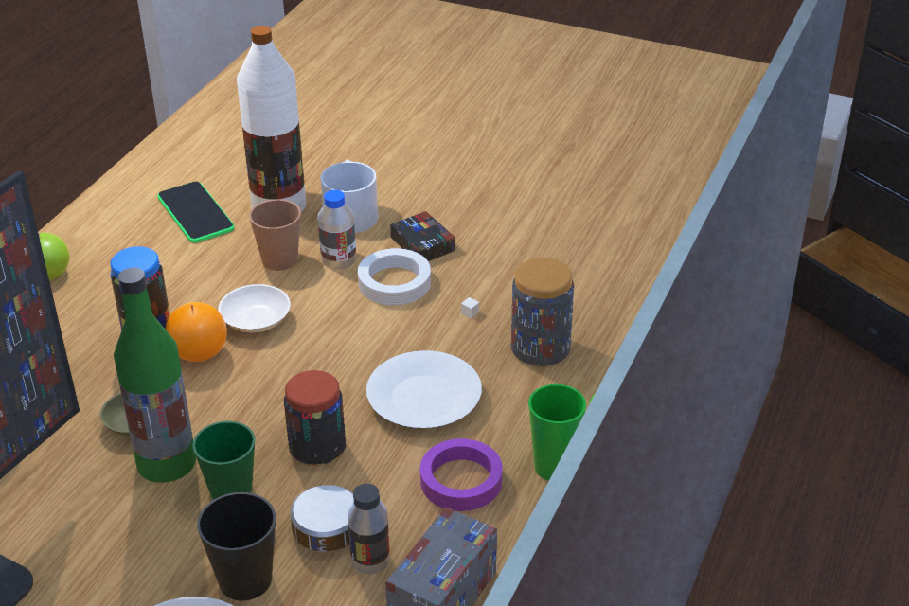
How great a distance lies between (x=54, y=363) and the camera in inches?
65.55

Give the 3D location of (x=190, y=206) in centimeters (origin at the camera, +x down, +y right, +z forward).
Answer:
(-15.4, -42.2, 223.7)

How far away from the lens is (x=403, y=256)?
2104 mm

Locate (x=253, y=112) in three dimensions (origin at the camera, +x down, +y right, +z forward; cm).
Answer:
(-28.7, -30.3, 210.2)

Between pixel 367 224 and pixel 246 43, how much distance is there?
185.5 cm

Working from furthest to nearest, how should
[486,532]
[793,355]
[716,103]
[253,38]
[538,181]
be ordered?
[793,355]
[716,103]
[538,181]
[253,38]
[486,532]

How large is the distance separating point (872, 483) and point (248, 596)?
1.531 metres

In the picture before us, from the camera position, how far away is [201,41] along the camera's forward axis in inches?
144.51

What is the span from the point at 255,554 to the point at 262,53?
0.823 m

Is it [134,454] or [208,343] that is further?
[208,343]

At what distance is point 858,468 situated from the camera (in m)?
2.758

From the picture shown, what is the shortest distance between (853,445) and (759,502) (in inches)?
10.41

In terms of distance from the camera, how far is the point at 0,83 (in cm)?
397.6

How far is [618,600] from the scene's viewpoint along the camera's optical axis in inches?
70.45

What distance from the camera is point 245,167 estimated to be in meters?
2.343

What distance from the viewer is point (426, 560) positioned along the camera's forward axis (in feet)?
5.140

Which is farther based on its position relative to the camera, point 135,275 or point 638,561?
point 638,561

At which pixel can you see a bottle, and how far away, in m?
(270, 123), 2.111 m
